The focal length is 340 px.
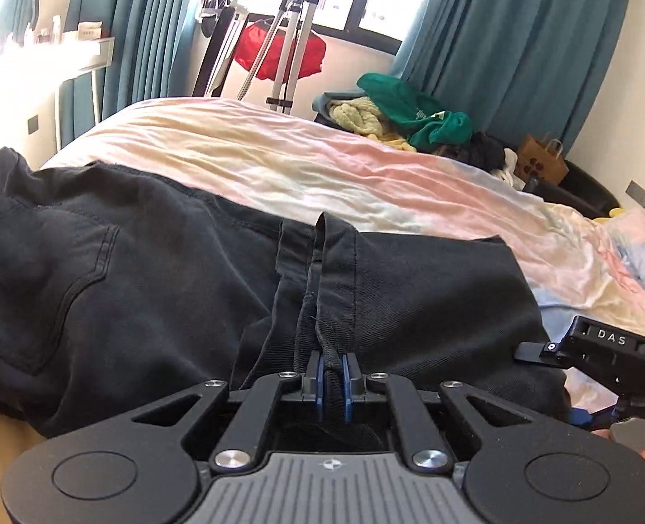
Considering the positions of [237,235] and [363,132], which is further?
[363,132]

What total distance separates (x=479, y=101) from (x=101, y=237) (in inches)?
77.74

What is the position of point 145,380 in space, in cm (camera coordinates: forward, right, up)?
(15.5, -9.5, -6.2)

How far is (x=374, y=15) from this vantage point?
4.986 feet

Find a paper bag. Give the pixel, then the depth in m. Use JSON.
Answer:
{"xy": [542, 164], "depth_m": 1.553}

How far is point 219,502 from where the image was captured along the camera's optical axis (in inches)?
1.78

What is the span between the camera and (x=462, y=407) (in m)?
0.077

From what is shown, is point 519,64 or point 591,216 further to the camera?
point 519,64

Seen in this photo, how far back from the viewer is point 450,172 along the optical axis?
0.694m

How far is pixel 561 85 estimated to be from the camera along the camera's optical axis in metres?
1.501

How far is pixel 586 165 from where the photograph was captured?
5.262 ft

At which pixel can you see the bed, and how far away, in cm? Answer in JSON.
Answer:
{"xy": [329, 168], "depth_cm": 54.0}

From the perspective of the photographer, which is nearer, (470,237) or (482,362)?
(482,362)

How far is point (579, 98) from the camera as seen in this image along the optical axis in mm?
1536

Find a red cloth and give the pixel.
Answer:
[308,56]

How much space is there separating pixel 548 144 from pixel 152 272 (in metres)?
2.031

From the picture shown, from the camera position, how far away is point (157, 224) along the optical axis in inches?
10.20

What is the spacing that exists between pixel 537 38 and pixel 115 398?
229.0cm

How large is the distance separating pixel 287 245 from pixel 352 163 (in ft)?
1.121

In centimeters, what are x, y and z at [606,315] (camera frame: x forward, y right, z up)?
(49.8, 57.8, -10.0)
